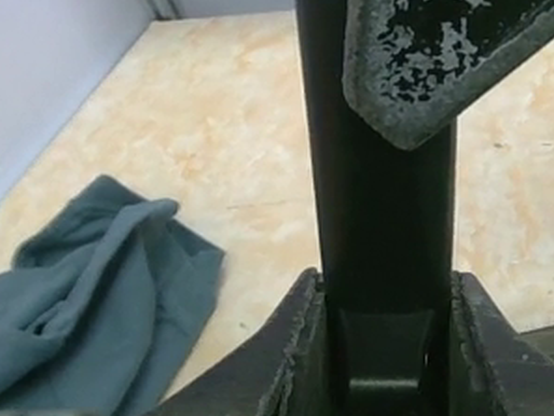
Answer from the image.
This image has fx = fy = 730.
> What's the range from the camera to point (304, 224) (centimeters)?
51.6
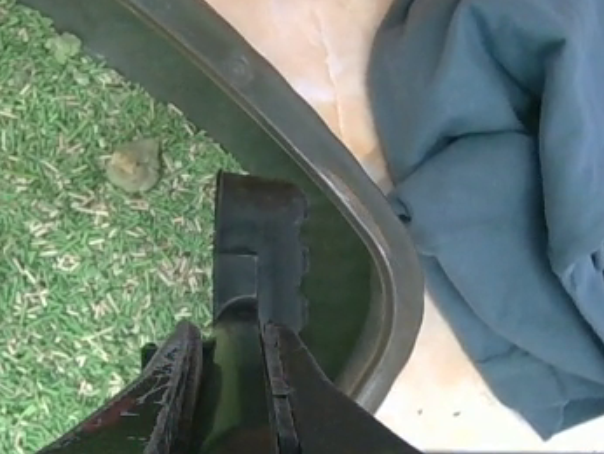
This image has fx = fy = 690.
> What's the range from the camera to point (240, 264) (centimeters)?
18.4
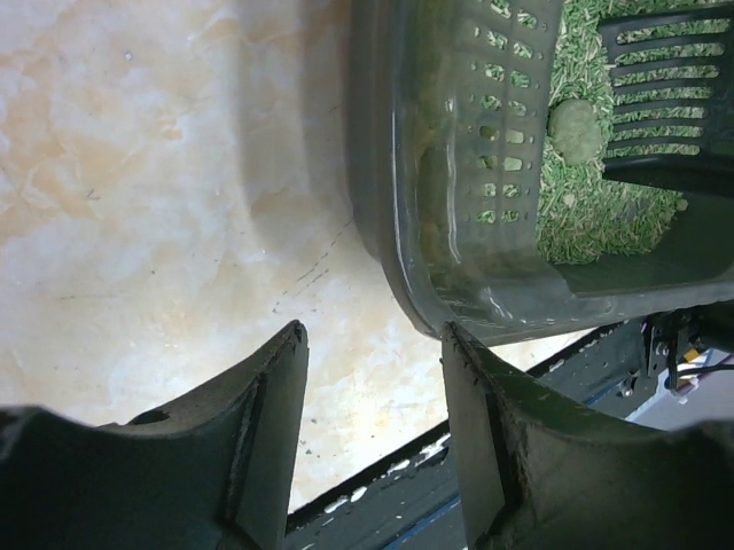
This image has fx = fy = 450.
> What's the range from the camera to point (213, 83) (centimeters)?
17.6
